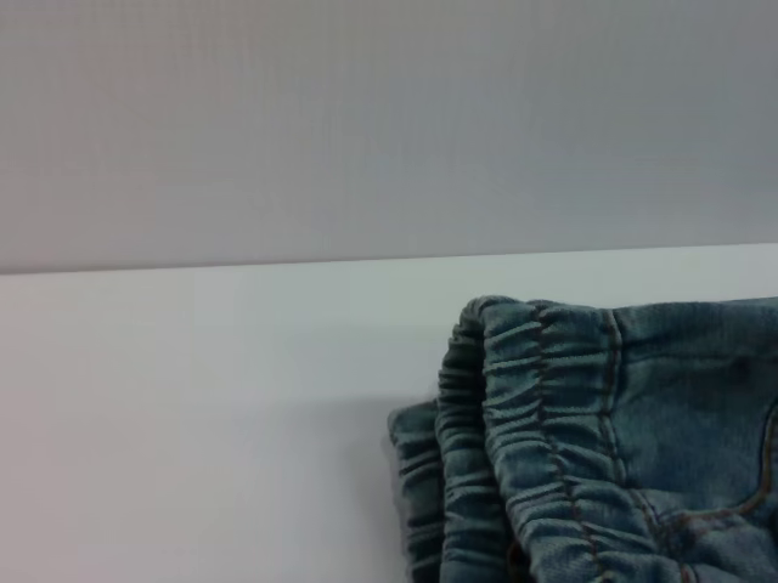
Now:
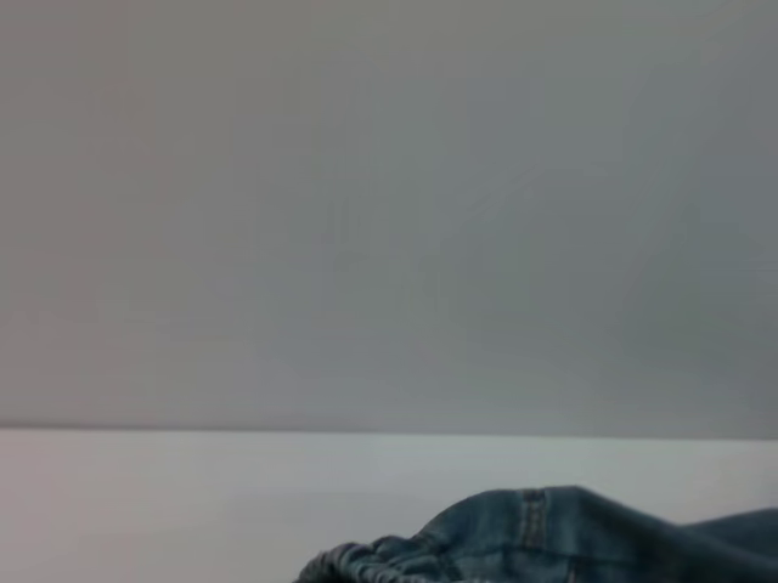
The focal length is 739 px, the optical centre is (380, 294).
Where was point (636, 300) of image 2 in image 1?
out of view
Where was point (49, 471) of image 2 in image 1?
[32, 333]
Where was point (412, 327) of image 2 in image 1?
[486, 114]
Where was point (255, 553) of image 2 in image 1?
[302, 418]
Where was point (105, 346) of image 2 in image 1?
[77, 167]
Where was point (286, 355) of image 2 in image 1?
[318, 166]
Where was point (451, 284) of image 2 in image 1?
[541, 44]
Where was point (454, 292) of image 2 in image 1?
[544, 56]
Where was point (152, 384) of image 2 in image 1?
[149, 216]
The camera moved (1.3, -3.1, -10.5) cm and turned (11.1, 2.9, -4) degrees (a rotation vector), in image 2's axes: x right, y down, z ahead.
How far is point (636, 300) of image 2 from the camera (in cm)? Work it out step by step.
Same point in image 1: out of view, so can't triangulate
Estimated depth: about 44.3 cm
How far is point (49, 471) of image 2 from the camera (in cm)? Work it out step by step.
Same point in image 1: (32, 333)
Lens distortion: small
Corrected for the turn = (32, 333) rotated by (-11.1, -2.9, 4) degrees = (-32, 455)
Parallax in x = -32 - 49 = -81 px
Pixels from centre = -32 - 380 = -412 px
Depth = (focal length * move right - pixels from centre * move ahead) / parallax = (739 * 1.3 - (-412) * (-10.5)) / (-81) = (960.7 - 4326) / (-81) = -3365.3 / (-81) = 41.5 cm
